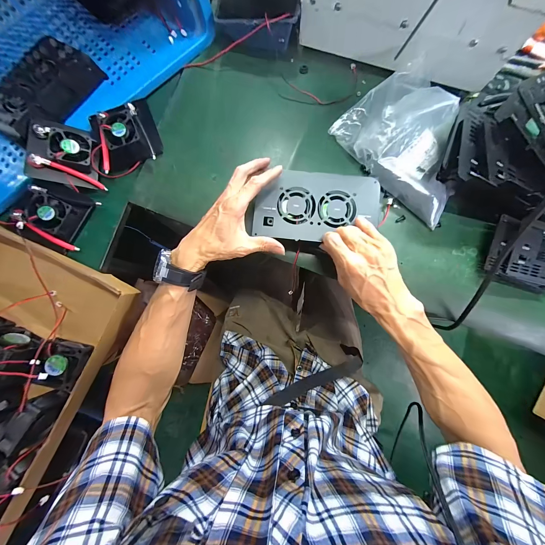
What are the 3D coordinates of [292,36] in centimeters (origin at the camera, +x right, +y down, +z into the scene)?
(3.6, -41.8, 41.6)

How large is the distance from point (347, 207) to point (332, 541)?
1.174 feet

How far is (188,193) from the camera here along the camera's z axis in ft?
1.27

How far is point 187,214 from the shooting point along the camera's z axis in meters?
0.38

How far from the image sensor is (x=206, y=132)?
0.40 m

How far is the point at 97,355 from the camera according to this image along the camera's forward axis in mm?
323

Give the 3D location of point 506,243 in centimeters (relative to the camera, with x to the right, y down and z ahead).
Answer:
(34.8, -4.2, 35.0)

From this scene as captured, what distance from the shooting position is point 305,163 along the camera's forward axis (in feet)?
1.34

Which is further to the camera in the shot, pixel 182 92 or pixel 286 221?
pixel 182 92

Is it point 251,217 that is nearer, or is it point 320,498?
point 320,498

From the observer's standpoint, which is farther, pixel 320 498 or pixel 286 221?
pixel 286 221

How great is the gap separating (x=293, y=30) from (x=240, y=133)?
0.21 metres

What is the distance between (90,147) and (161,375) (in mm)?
371

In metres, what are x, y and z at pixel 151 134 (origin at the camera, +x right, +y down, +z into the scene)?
(-0.197, -0.224, 0.382)

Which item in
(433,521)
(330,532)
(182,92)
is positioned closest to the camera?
(330,532)

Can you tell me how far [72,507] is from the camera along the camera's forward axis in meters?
0.21

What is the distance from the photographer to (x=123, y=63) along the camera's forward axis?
0.41m

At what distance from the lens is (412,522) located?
20.9cm

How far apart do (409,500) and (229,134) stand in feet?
1.78

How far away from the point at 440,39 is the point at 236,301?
590 mm

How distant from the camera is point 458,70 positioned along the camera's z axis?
14.50 inches

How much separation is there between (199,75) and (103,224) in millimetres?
311

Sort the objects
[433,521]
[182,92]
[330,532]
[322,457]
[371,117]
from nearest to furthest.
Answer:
[330,532] → [433,521] → [322,457] → [371,117] → [182,92]
